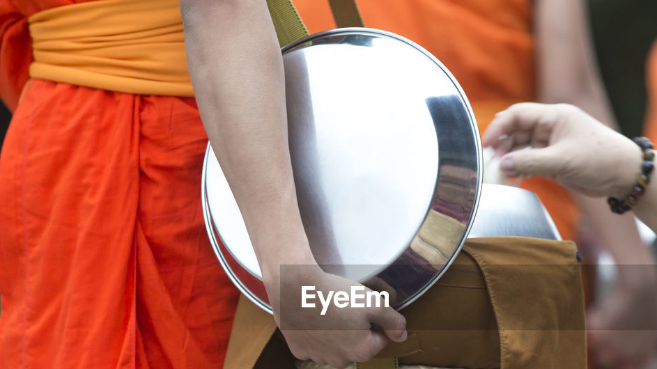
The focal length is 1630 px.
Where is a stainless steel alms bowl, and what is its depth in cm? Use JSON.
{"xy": [374, 168], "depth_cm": 132.7}
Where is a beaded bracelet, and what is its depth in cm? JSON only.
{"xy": [640, 179], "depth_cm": 153.0}
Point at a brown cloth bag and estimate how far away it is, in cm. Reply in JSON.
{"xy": [442, 331], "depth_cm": 136.7}
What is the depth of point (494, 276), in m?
1.369
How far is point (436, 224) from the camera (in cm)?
132.6
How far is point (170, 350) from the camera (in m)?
1.435
